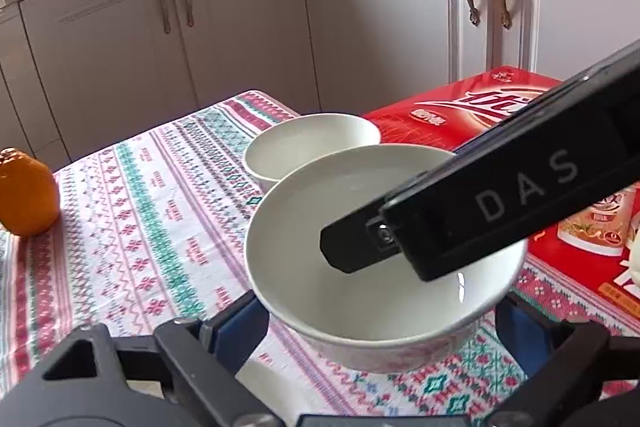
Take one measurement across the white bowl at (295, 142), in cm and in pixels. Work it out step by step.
True size ≈ 10.8 cm
Edges: (246, 169), (363, 118)
Size in the image = √((363 - 246)² + (169 - 118)²) = 128 px
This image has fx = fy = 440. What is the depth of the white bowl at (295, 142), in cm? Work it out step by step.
Depth = focal length · true size / size in the image = 440 · 10.8 / 128 = 37.1 cm
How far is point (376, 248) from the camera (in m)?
0.13
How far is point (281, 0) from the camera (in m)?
1.09
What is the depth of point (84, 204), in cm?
38.4
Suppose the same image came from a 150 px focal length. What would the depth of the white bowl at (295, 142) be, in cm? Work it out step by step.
Depth = focal length · true size / size in the image = 150 · 10.8 / 128 = 12.7 cm
